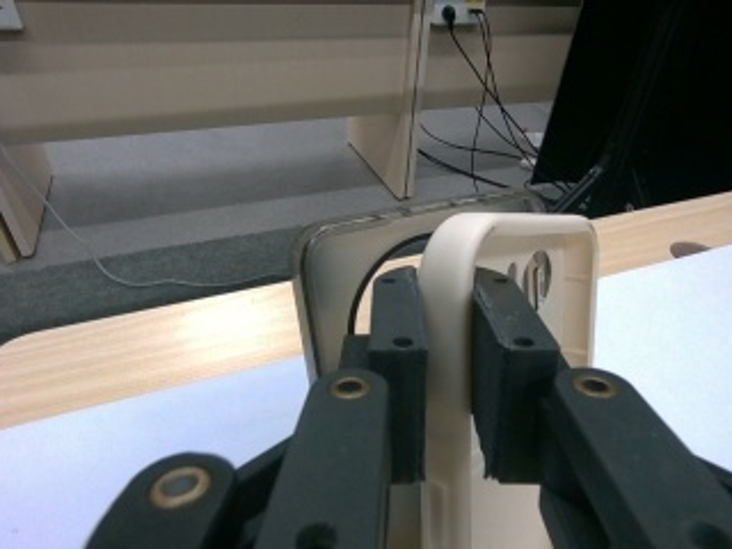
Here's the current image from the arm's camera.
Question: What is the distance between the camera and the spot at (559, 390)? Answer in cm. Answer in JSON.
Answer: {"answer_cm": 6.7}

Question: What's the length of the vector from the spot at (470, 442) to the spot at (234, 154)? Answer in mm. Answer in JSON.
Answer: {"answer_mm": 2150}

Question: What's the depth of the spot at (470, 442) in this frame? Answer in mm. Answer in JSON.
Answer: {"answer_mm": 94}

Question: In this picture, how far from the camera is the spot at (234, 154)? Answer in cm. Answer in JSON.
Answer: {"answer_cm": 210.0}

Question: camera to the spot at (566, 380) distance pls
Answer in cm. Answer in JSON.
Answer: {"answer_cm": 7.0}

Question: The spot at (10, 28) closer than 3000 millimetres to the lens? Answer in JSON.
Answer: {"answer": true}

